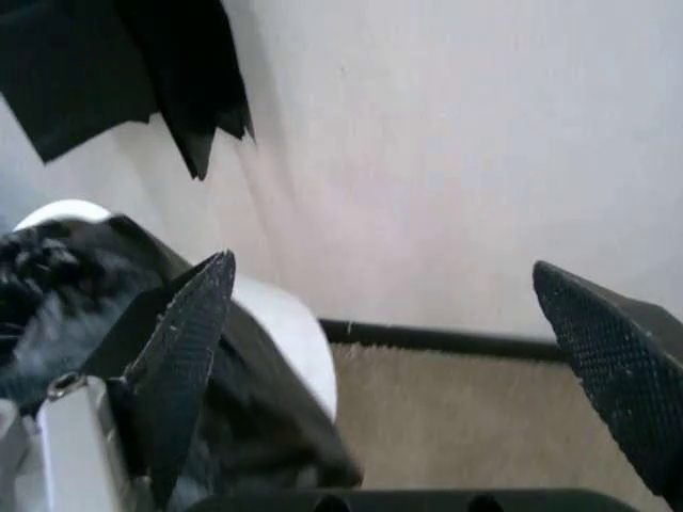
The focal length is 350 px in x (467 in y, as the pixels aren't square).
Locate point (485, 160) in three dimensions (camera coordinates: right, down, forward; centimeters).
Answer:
(19.8, -9.9, 46.5)

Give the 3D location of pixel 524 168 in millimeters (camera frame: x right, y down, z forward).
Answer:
(252, -92, 464)

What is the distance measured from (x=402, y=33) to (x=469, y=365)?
47.0 centimetres

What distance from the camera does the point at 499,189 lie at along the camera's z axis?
1.615 feet

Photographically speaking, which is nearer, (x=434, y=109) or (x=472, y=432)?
(x=434, y=109)

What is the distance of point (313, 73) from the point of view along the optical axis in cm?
41.7

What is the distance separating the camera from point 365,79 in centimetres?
41.5

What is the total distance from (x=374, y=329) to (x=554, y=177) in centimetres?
38.3

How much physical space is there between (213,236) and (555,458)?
2.122ft

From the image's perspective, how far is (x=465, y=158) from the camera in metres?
0.47

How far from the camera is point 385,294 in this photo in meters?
0.68

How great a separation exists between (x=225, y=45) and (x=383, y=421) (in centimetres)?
51.7

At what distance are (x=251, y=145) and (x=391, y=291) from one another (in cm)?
33.2

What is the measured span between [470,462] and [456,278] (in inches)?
9.23

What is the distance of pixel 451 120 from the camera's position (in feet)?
1.42

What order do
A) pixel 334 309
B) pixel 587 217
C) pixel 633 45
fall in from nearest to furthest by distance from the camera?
pixel 633 45
pixel 587 217
pixel 334 309

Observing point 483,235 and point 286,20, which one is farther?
point 483,235

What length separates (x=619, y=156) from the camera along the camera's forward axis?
43.7 centimetres

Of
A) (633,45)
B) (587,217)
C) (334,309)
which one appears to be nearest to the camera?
(633,45)

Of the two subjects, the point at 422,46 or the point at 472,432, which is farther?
the point at 472,432

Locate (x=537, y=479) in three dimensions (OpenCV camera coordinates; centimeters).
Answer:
(31.9, 26.7, 54.6)

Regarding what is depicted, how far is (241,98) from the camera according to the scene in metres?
0.41

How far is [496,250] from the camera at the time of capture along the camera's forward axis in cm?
56.8
